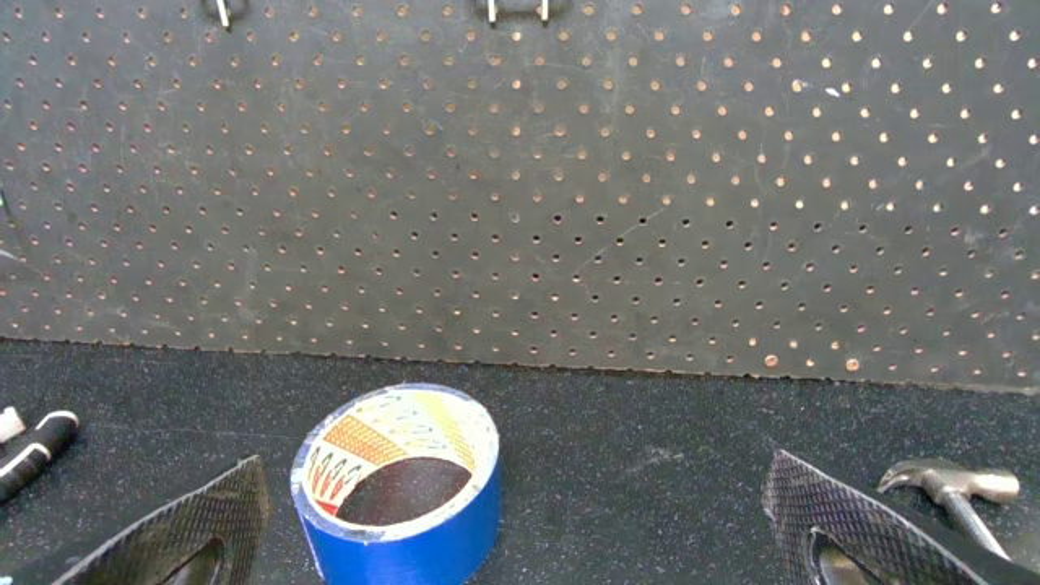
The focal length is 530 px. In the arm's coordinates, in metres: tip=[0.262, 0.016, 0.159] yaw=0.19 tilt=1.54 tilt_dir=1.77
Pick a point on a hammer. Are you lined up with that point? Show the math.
Hammer: at (948, 481)
Going straight down, the gripper lands: below the picture
Error right in the picture ≈ 0.206 m
Error up in the picture ≈ 0.111 m
Picture right, in the arm's axes = (cos(yaw), sin(yaw)) = (cos(0.19), sin(0.19)) = (0.982, 0.189)
Picture up, in the arm's axes = (-sin(yaw), cos(yaw)) = (-0.189, 0.982)
Move = error right * picture right + error up * picture up = 0.206 * (0.982, 0.189) + 0.111 * (-0.189, 0.982) = (0.181, 0.148) m
New position = tip + move = (0.262, 0.016) + (0.181, 0.148) = (0.443, 0.164) m
Length of the move = sqrt(0.181^2 + 0.148^2) = 0.234 m
Lined up (within 0.02 m)? 0.234 >= 0.02, so no
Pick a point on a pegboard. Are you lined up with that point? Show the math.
Pegboard: at (641, 186)
Going straight down, the gripper lands: below the picture
Error right in the picture ≈ 0.066 m
Error up in the picture ≈ 0.233 m
Picture right, in the arm's axes = (cos(yaw), sin(yaw)) = (cos(0.19), sin(0.19)) = (0.982, 0.189)
Picture up, in the arm's axes = (-sin(yaw), cos(yaw)) = (-0.189, 0.982)
Move = error right * picture right + error up * picture up = 0.066 * (0.982, 0.189) + 0.233 * (-0.189, 0.982) = (0.021, 0.241) m
New position = tip + move = (0.262, 0.016) + (0.021, 0.241) = (0.283, 0.257) m
Length of the move = sqrt(0.021^2 + 0.241^2) = 0.242 m
Lined up (within 0.02 m)? 0.242 >= 0.02, so no
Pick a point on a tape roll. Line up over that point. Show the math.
Tape roll: at (395, 465)
Going straight down, the gripper lands: below the picture
Error right in the picture ≈ -0.070 m
Error up in the picture ≈ 0.134 m
Picture right, in the arm's axes = (cos(yaw), sin(yaw)) = (cos(0.19), sin(0.19)) = (0.982, 0.189)
Picture up, in the arm's axes = (-sin(yaw), cos(yaw)) = (-0.189, 0.982)
Move = error right * picture right + error up * picture up = -0.070 * (0.982, 0.189) + 0.134 * (-0.189, 0.982) = (-0.094, 0.118) m
New position = tip + move = (0.262, 0.016) + (-0.094, 0.118) = (0.168, 0.134) m
Length of the move = sqrt((-0.094)^2 + 0.118^2) = 0.151 m
Already lined up (within 0.02 m)? 0.151 >= 0.02, so no
